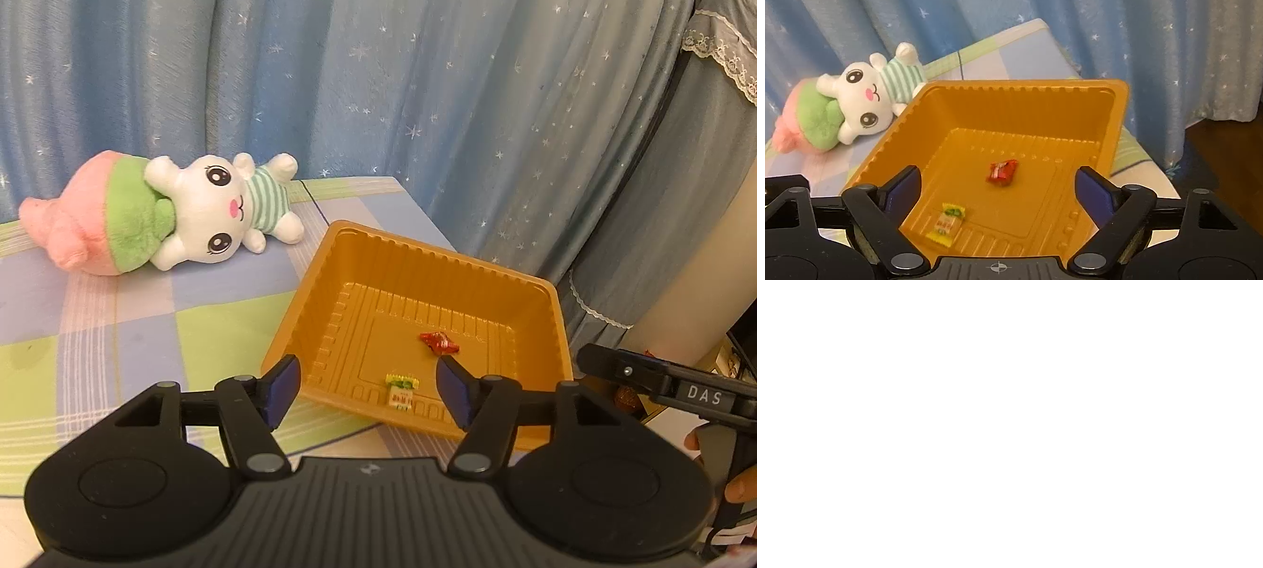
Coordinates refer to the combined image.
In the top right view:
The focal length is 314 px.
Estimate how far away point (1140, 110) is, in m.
0.944
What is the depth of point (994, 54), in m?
0.564
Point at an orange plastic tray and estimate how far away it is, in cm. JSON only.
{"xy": [1024, 88], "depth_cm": 34.0}
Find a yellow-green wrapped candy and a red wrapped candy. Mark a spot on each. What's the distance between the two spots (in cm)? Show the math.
Yellow-green wrapped candy: pixel (948, 222), depth ≈ 30.3 cm
Red wrapped candy: pixel (1001, 172), depth ≈ 32.4 cm
Gap in the image plane ≈ 7.5 cm
Depth gap = 32.4 - 30.3 = 2.1 cm
Total distance = √(gap in the image plane² + depth gap²) = √(7.5² + 2.1²) = 7.8 cm
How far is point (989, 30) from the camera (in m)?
0.672
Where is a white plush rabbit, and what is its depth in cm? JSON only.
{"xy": [866, 96], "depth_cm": 47.1}
